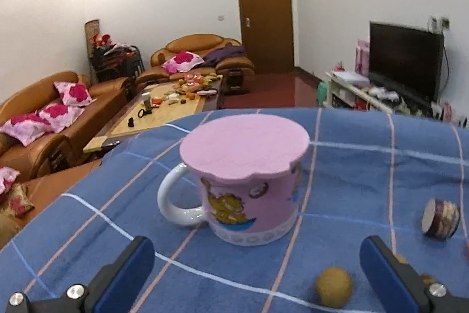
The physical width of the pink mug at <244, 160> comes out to 9.8 centimetres.
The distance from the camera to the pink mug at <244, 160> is 16.9 centimetres.
